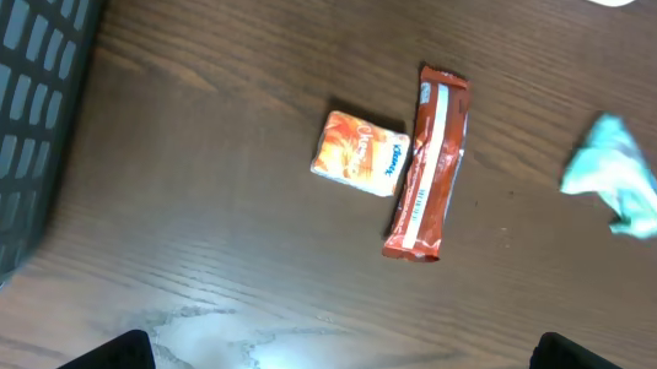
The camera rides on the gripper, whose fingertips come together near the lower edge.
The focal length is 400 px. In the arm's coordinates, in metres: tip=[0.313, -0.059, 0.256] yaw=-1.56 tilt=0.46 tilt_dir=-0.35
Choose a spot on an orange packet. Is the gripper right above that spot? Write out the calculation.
Orange packet: at (414, 239)
Going straight down, the gripper lands at: (286, 242)
Gap right in the image ~ 0.109 m
Gap up in the image ~ 0.005 m
Image right, in the arm's axes = (cos(yaw), sin(yaw)) = (cos(-1.56), sin(-1.56)) = (0.011, -1.000)
Image up, in the arm's axes = (-sin(yaw), cos(yaw)) = (1.000, 0.011)
Move = gap right * image right + gap up * image up = 0.109 * (0.011, -1.000) + 0.005 * (1.000, 0.011) = (0.006, -0.109) m
New position = tip + move = (0.313, -0.059) + (0.006, -0.109) = (0.319, -0.168) m
Distance to move = sqrt(0.006**2 + (-0.109)**2) = 0.109 m
Lined up (within 0.02 m)? 0.109 >= 0.02, so no
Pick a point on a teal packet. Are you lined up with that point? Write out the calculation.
Teal packet: at (608, 171)
Going straight down, the gripper lands at: (286, 242)
Gap right in the image ~ 0.310 m
Gap up in the image ~ 0.070 m
Image right, in the arm's axes = (cos(yaw), sin(yaw)) = (cos(-1.56), sin(-1.56)) = (0.011, -1.000)
Image up, in the arm's axes = (-sin(yaw), cos(yaw)) = (1.000, 0.011)
Move = gap right * image right + gap up * image up = 0.310 * (0.011, -1.000) + 0.070 * (1.000, 0.011) = (0.073, -0.309) m
New position = tip + move = (0.313, -0.059) + (0.073, -0.309) = (0.386, -0.368) m
Distance to move = sqrt(0.073**2 + (-0.309)**2) = 0.318 m
Lined up (within 0.02 m)? 0.318 >= 0.02, so no
